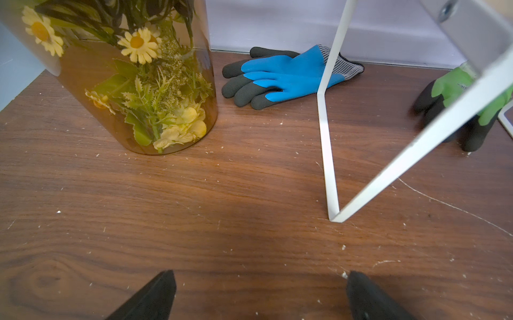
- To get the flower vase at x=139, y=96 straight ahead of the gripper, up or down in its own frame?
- up
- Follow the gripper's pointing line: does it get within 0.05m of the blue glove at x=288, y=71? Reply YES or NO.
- NO
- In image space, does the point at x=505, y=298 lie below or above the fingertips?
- below
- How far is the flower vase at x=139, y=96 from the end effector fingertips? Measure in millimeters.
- 173mm
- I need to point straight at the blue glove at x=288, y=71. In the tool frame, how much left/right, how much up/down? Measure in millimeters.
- 52mm right / 93mm up
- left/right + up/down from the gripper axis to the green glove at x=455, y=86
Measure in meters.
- 0.300m right / 0.076m up
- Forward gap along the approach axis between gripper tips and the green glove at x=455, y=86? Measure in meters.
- 0.236m
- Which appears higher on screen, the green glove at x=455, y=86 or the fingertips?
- the green glove at x=455, y=86
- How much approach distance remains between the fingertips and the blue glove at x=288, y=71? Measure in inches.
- 10.4in
